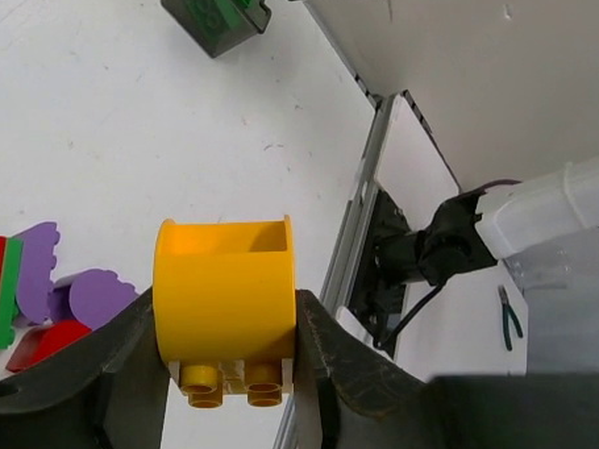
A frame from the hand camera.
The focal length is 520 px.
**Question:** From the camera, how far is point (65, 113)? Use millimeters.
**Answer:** ~363 mm

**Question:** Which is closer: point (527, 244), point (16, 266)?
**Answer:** point (16, 266)

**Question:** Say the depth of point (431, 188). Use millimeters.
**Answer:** ~853 mm

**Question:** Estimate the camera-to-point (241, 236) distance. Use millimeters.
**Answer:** ~131 mm

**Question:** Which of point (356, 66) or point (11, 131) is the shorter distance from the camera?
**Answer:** point (11, 131)

